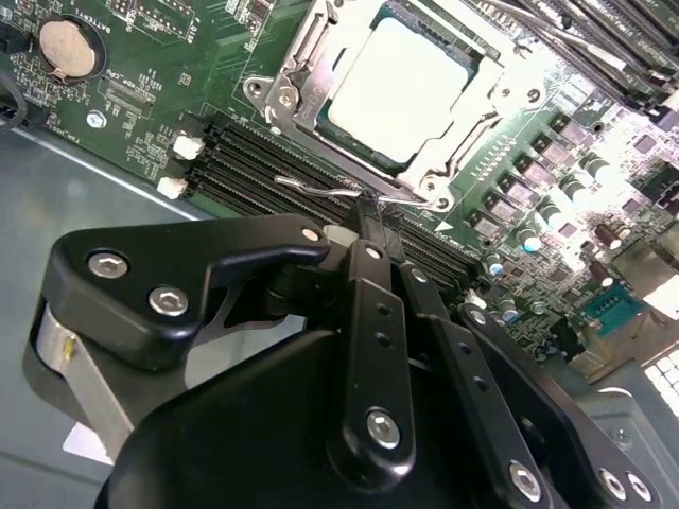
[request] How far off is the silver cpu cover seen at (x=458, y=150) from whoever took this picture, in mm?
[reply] 171
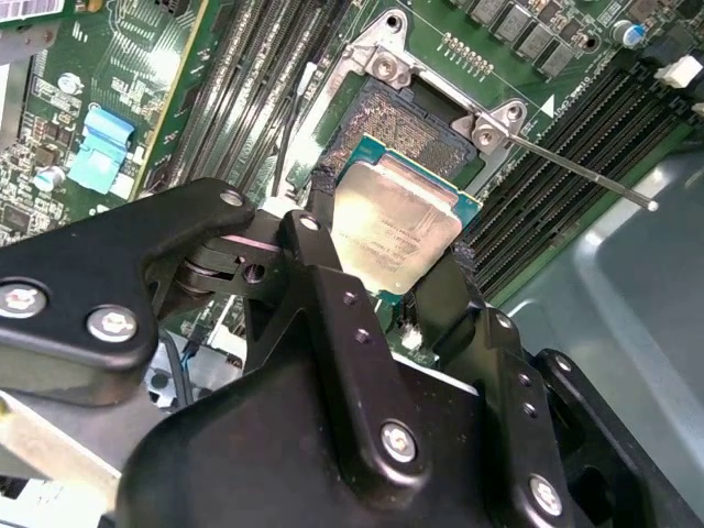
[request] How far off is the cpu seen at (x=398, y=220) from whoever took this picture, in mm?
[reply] 142
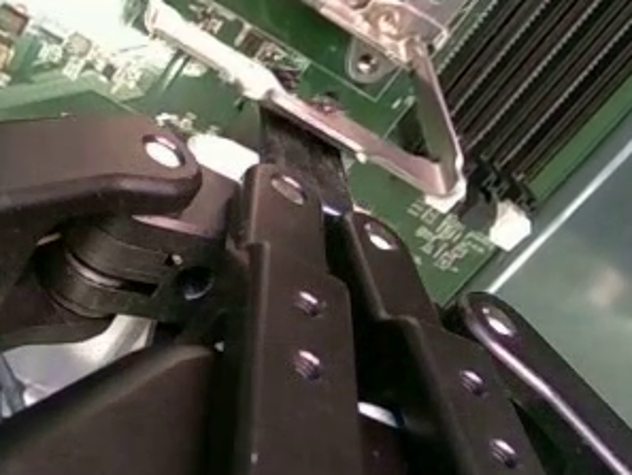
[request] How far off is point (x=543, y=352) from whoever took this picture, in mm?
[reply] 124
